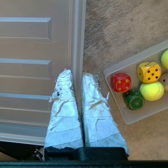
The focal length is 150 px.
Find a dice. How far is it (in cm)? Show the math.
Pixel: (148, 71)
Edge pixels: (148, 61), (148, 82)
Size in pixels = 82 - 61 = 21 px
True size ~ 6.2 cm
Depth = focal length * true size / size in pixels = 150 * 6.2 / 21 = 44.3 cm
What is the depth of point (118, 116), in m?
0.525
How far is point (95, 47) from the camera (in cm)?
45.1
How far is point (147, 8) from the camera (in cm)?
41.4
